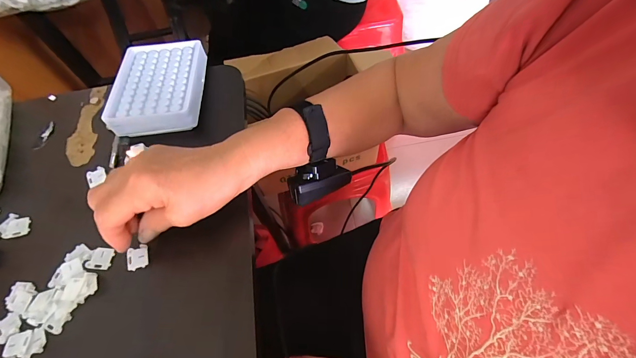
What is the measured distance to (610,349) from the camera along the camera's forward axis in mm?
147

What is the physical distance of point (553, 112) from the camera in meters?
0.174

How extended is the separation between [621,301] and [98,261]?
0.387m

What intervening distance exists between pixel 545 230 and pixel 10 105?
23.81 inches

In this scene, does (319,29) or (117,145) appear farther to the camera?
(319,29)

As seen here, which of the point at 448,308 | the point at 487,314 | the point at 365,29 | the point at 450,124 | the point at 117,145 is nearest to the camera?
the point at 487,314

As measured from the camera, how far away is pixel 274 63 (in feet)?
2.206

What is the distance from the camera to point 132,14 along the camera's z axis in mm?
1101

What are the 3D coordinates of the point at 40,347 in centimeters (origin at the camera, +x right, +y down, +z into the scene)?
(-24.0, 14.6, 26.3)

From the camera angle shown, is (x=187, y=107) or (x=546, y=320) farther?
(x=187, y=107)

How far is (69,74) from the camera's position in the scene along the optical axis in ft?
2.378

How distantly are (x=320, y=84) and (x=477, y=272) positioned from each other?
1.924 feet

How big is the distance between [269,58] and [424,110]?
485 mm

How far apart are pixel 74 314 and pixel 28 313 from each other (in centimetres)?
4.1

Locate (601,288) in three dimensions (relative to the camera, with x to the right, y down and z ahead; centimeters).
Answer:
(14.0, 5.4, 14.9)

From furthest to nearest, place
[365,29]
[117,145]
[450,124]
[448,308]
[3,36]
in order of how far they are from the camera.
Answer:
1. [365,29]
2. [3,36]
3. [117,145]
4. [450,124]
5. [448,308]

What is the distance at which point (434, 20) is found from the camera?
4.090 feet

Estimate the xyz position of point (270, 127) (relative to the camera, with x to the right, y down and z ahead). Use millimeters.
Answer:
(-46, -50, 297)

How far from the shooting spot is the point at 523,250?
18.2 centimetres

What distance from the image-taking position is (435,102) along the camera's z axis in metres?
0.302

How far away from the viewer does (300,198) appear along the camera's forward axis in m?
0.333

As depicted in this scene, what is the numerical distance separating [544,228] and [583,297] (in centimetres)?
3.7
